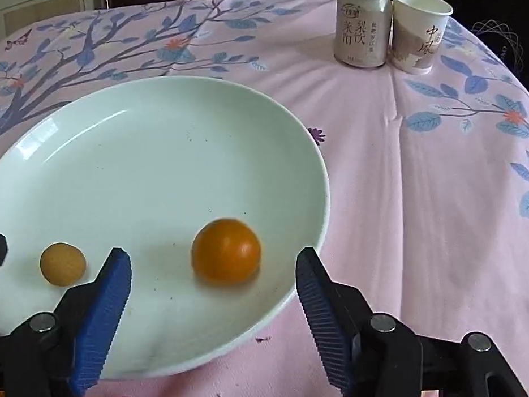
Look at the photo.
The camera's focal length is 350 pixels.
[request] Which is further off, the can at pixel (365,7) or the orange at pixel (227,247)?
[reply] The can
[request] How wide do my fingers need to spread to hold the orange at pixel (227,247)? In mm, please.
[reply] 37 millimeters
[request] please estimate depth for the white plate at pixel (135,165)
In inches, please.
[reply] 10.9 inches
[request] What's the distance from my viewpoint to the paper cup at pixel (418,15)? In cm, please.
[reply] 29.2 centimeters
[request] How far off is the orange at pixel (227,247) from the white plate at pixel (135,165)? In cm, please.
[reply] 12.9 centimeters
